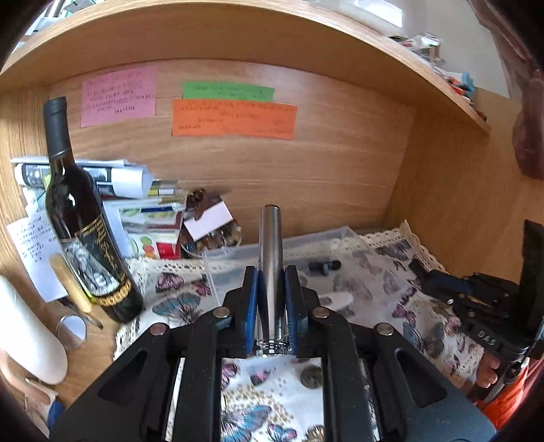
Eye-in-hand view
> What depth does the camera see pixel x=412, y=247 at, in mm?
427
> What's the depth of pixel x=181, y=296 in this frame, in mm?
268
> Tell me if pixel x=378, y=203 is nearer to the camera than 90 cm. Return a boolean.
true
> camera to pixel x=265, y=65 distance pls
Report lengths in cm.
26.5
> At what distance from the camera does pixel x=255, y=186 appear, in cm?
38.7
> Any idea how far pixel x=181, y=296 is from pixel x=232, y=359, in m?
0.118
